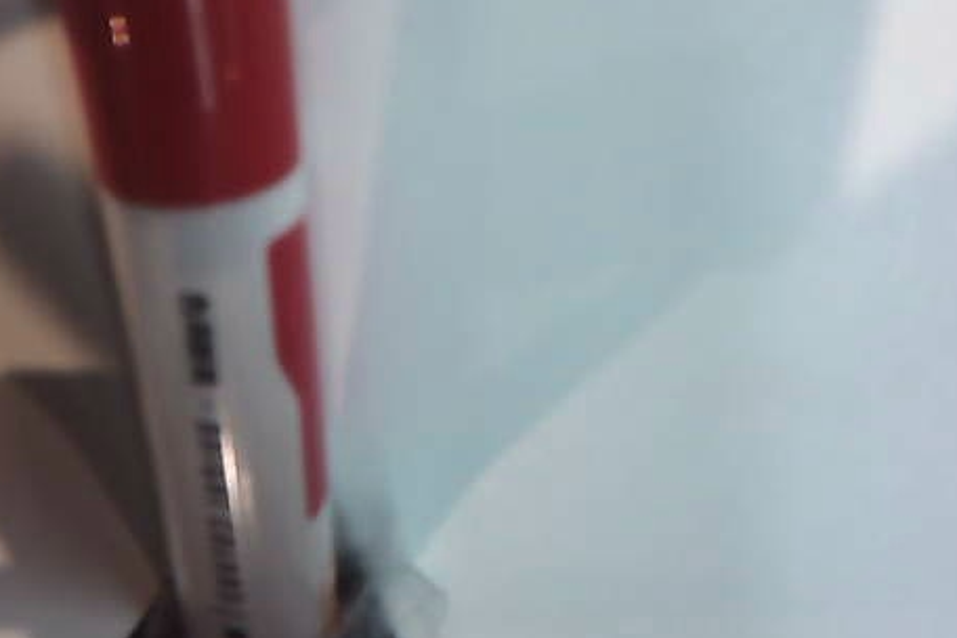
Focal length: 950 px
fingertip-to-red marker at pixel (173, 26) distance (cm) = 6
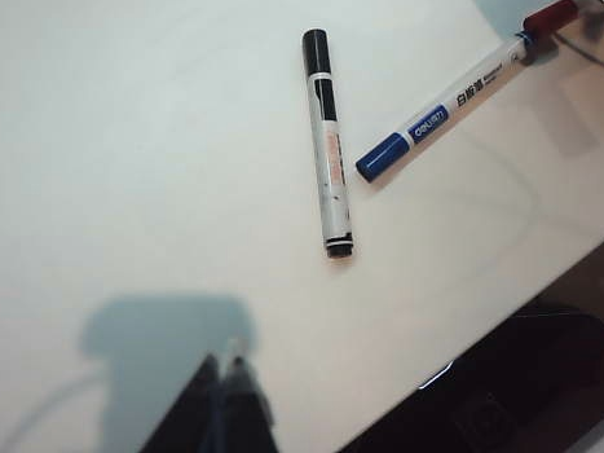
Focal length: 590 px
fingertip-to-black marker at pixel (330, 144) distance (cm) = 26
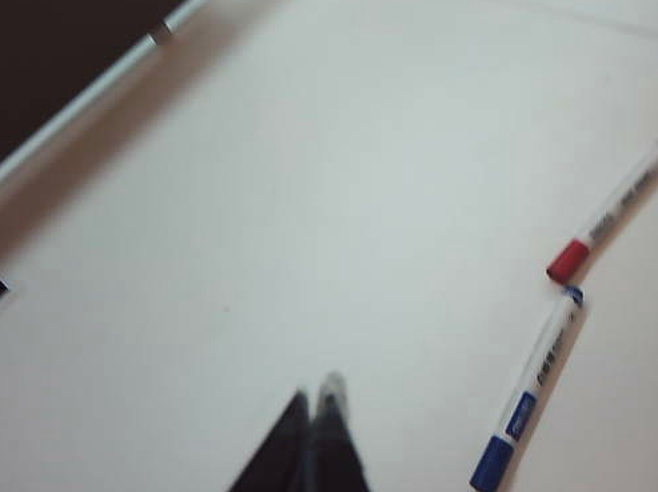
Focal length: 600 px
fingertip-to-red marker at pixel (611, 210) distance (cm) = 40
